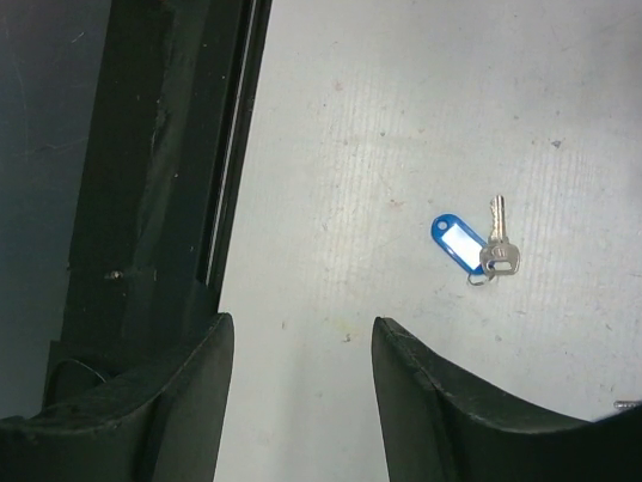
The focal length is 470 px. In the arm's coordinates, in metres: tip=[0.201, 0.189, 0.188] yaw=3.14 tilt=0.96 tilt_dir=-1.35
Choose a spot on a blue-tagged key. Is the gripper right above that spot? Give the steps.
Blue-tagged key: pixel (458, 241)
Where the gripper would land: (388, 310)
Gap right in the picture ≈ 0.047 m
Gap up in the picture ≈ 0.047 m
Picture right, in the arm's axes = (cos(yaw), sin(yaw)) = (cos(3.14), sin(3.14)) = (-1.000, 0.002)
Picture up, in the arm's axes = (-sin(yaw), cos(yaw)) = (-0.002, -1.000)
Move = gap right * picture right + gap up * picture up = 0.047 * (-1.000, 0.002) + 0.047 * (-0.002, -1.000) = (-0.047, -0.047) m
New position = tip + move = (0.201, 0.189) + (-0.047, -0.047) = (0.154, 0.142) m
Length of the move = sqrt((-0.047)^2 + (-0.047)^2) = 0.066 m
Lined up (within 0.02 m)? 0.066 >= 0.02, so no
